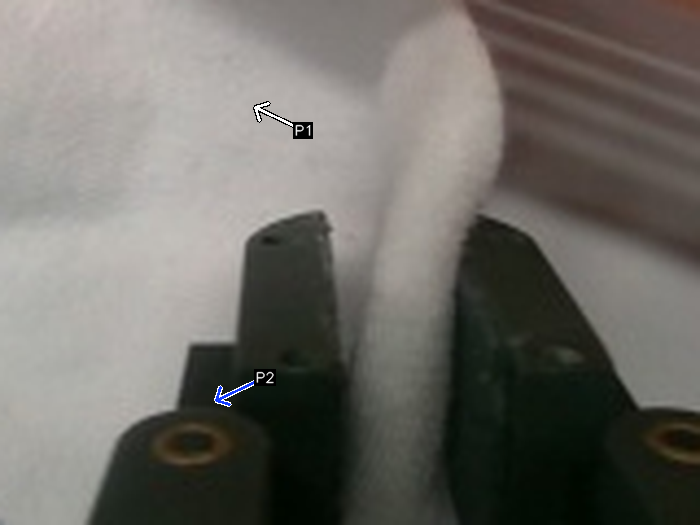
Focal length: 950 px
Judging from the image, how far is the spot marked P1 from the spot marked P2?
3.9 cm

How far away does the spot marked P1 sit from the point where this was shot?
10.5 cm

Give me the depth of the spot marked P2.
7.9 cm

